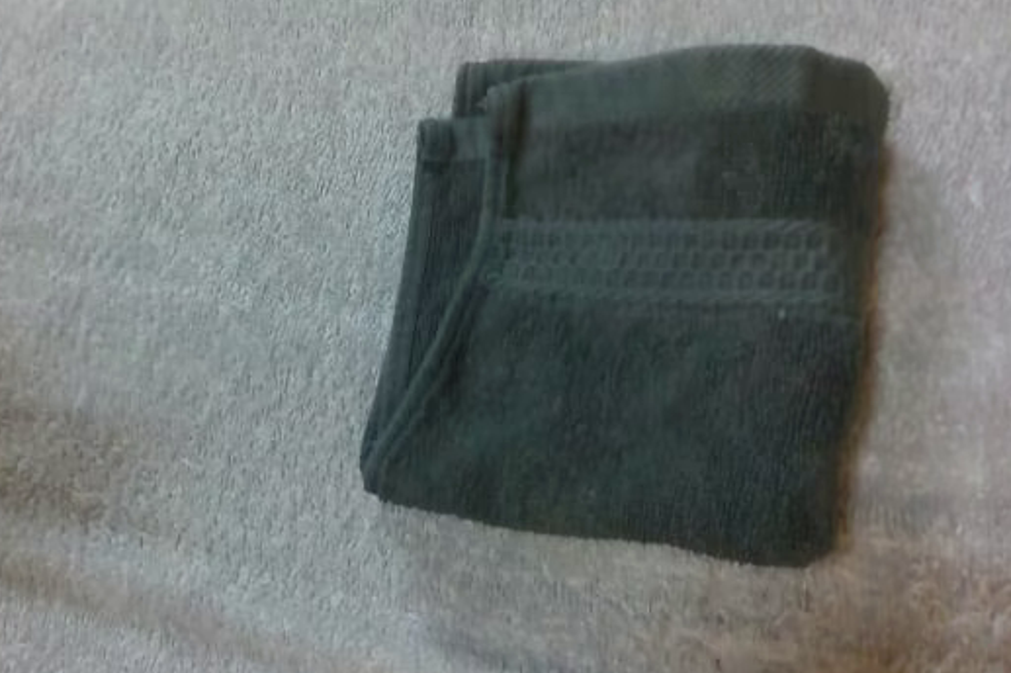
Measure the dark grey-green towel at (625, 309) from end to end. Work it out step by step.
Actual size ≈ 14.9 cm
Edge pixels: (592, 537), (662, 55)
Apparent size = √((662 - 592)² + (537 - 55)²) = 487 px
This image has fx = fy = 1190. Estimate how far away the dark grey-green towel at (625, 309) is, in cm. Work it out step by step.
Distance = focal length · actual size / apparent size = 1190 · 14.9 / 487 = 36.4 cm
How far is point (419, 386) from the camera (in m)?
0.39
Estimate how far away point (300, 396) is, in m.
0.42
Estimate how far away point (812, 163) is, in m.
0.35
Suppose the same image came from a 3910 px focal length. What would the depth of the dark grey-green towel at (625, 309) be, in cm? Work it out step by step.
Distance = focal length · actual size / apparent size = 3910 · 14.9 / 487 = 119.6 cm
